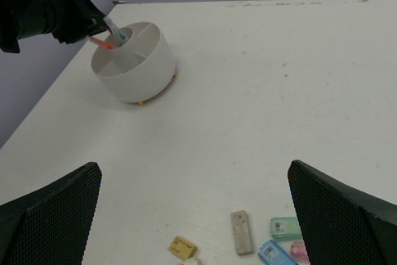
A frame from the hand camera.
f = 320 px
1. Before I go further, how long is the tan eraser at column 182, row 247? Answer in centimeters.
3.5 cm
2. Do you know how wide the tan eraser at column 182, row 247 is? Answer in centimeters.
2.5 cm
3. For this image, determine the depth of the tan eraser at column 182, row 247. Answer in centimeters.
42.3 cm
